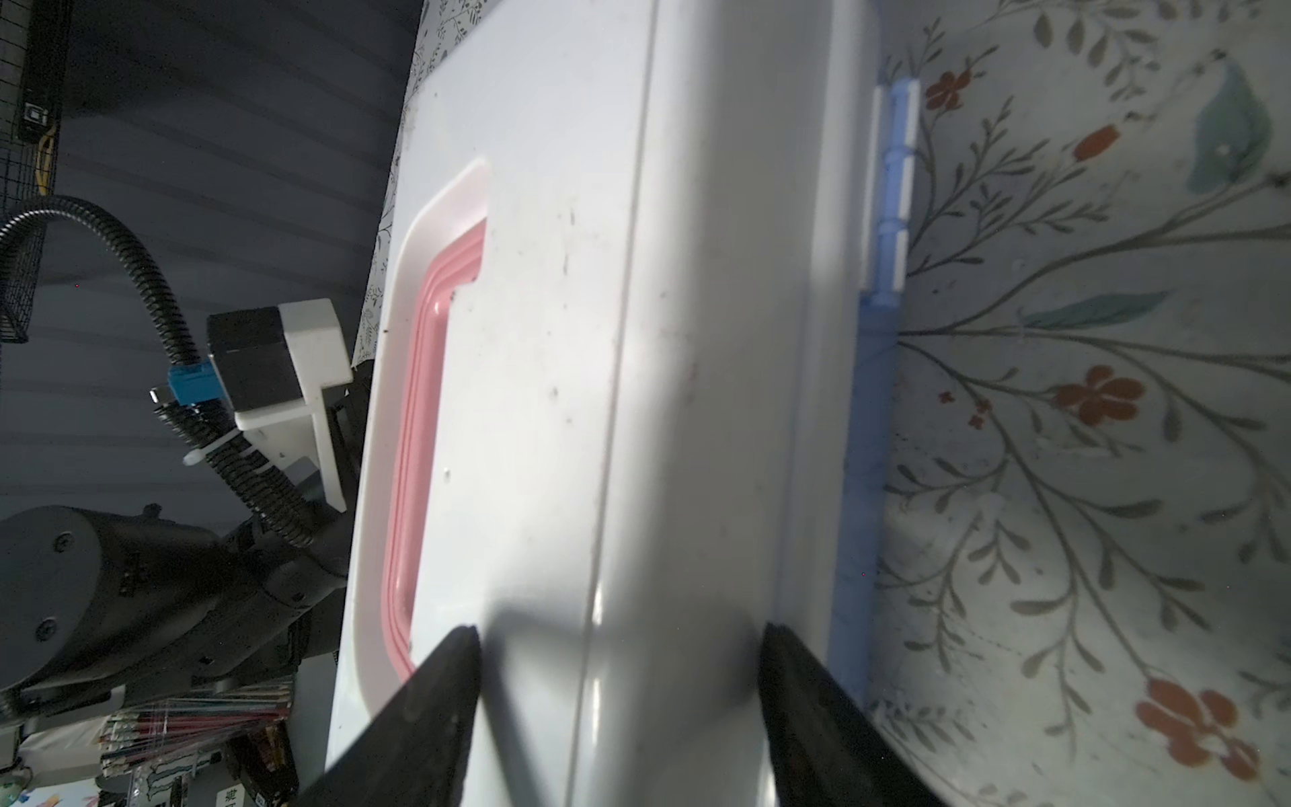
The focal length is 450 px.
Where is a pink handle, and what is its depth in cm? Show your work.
Location: (454, 267)
Edge pixels: (388, 655), (454, 242)
Size in the image = sqrt((454 - 388)**2 + (655 - 242)**2) = 418 px
Actual size ~ 12.7 cm
Depth = focal length * actual size / size in the image = 450 * 12.7 / 418 = 13.7 cm
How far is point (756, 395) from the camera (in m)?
0.082
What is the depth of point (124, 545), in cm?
17.8
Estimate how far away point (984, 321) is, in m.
0.143
